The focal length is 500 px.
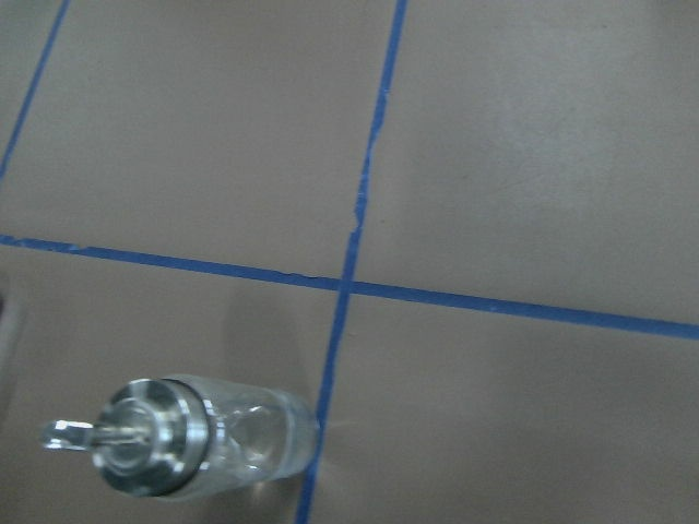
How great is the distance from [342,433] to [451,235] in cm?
17.2

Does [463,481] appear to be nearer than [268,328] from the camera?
Yes

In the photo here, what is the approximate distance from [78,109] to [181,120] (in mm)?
131

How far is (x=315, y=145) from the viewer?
17.69 inches

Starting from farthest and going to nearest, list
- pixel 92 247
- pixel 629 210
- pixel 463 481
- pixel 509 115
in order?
pixel 92 247 > pixel 509 115 > pixel 629 210 > pixel 463 481

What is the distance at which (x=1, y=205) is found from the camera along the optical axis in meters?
0.521

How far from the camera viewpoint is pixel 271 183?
0.449 m

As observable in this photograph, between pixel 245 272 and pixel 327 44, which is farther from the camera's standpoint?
pixel 327 44

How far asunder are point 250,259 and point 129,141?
0.193 m

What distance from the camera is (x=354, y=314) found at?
0.396 m

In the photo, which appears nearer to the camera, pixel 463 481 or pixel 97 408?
pixel 463 481

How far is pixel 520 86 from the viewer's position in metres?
0.417

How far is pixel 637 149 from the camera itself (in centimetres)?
37.9

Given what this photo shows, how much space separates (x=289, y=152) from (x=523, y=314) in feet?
0.796

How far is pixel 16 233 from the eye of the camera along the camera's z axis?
50.5 centimetres

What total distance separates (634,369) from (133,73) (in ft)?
1.746

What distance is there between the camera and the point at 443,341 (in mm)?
373

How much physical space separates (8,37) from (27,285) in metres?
0.326

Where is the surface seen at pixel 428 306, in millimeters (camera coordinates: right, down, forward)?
(59, 35, 384)

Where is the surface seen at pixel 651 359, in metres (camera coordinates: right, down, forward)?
(0.201, 0.067, 0.338)

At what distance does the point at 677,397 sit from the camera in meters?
0.327

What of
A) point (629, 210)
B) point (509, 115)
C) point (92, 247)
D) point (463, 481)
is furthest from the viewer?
point (92, 247)

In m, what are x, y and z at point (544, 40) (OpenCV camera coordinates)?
(0.163, -0.185, 0.424)
